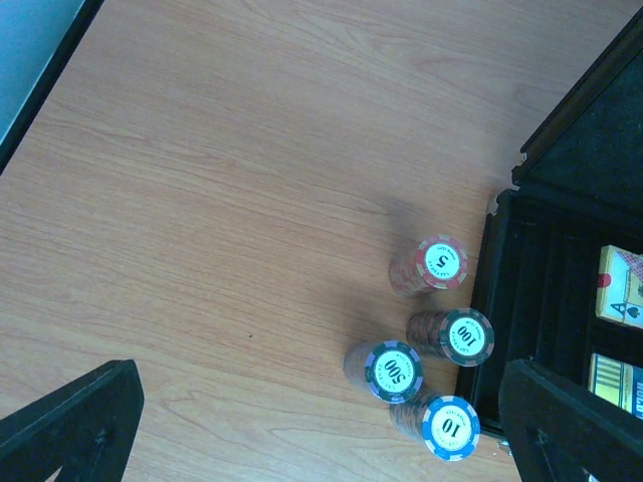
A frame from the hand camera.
Distance of the spot at (300, 137) from the lens?
36.7 cm
what depth is the spot at (168, 83) at
36.4 cm
Compute the depth of the spot at (374, 252) in camera coordinates.
34.9 cm
distance from camera to the spot at (582, 460)?
6.6 cm
Distance between the spot at (168, 83) and the spot at (494, 63) please
33.6 cm
What's the distance to the spot at (248, 351) from the camera position?
31.5 cm
Depth to the spot at (60, 33), please.
41.1 cm
The spot at (374, 252) is how far from the spot at (60, 33)?
40.0 cm
